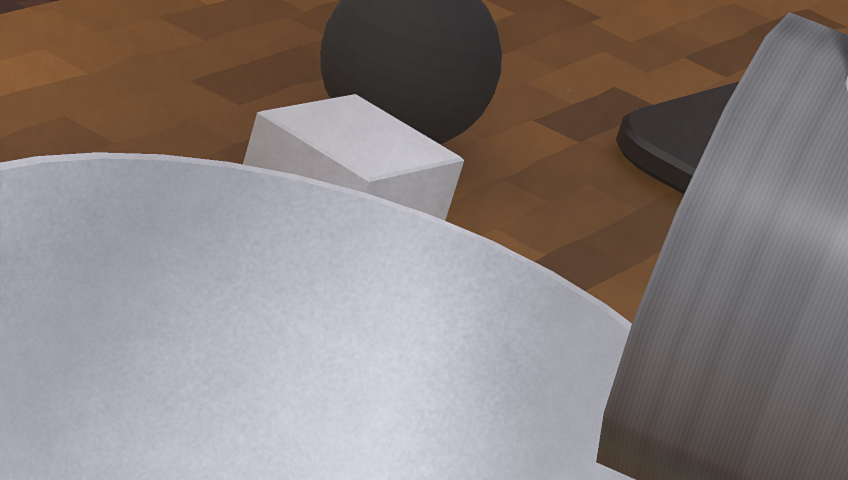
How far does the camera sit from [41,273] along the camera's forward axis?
1.782ft

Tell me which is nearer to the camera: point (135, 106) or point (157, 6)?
point (135, 106)

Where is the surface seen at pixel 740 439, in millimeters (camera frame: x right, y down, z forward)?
(35, 22, 271)

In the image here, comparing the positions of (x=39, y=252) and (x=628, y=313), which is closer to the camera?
(x=39, y=252)

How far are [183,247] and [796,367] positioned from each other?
1.030 feet

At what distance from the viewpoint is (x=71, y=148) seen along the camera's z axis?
0.698 meters

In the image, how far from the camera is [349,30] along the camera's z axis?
0.739 metres

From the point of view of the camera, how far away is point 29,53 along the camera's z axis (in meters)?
0.752

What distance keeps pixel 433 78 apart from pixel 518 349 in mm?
187

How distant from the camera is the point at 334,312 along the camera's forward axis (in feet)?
1.875

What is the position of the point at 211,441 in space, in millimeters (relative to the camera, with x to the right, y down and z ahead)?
(-48, 46, 555)

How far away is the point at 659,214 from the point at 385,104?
0.102 metres

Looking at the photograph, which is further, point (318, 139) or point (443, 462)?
point (318, 139)

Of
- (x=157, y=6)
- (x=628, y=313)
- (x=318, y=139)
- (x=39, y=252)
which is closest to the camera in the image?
(x=39, y=252)

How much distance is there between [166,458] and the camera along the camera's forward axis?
54.8 centimetres

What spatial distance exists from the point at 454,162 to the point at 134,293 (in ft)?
0.328

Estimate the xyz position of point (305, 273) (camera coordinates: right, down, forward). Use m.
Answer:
(-0.028, 0.008, 0.571)

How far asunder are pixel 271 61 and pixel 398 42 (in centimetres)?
8.4

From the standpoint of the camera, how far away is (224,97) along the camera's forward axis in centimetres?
76.4

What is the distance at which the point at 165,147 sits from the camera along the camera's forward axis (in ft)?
2.352

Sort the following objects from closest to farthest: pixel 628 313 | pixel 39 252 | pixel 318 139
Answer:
pixel 39 252
pixel 318 139
pixel 628 313

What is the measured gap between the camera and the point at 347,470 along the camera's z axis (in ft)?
1.830

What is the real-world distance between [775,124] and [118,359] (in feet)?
1.005
